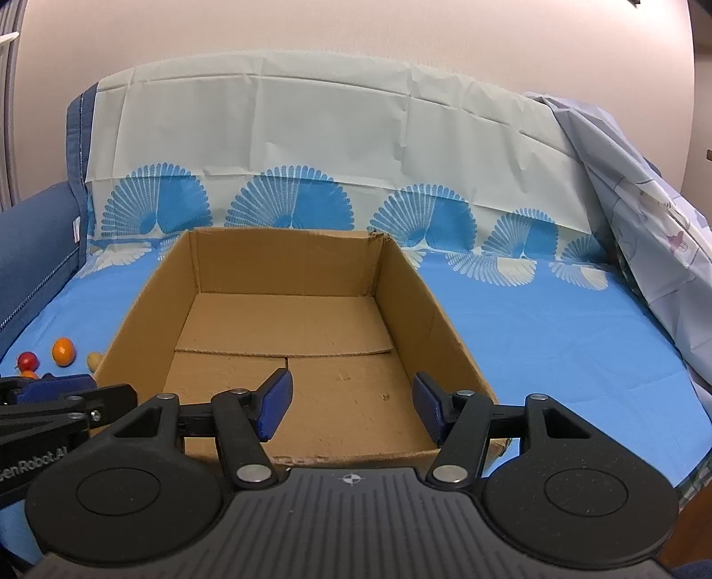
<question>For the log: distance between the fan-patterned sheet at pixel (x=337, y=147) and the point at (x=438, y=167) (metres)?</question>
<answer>Somewhere around 0.230 m.</answer>
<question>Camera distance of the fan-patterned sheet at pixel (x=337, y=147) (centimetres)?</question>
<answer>Depth: 64.3 cm.</answer>
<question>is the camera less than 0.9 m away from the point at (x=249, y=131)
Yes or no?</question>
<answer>yes</answer>
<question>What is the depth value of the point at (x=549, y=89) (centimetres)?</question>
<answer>Somewhere near 76.6 cm.</answer>
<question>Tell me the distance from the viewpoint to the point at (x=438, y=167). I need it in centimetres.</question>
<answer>Maybe 69.1 cm.</answer>
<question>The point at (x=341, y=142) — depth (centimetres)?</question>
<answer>It's about 64.1 cm away.</answer>
